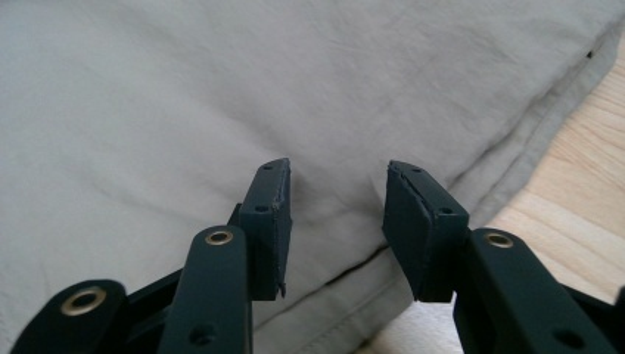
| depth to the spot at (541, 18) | 16 centimetres |
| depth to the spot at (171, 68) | 16 centimetres |
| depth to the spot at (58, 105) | 16 centimetres |
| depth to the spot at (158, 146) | 14 centimetres |
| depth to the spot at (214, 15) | 17 centimetres |
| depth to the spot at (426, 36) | 16 centimetres |
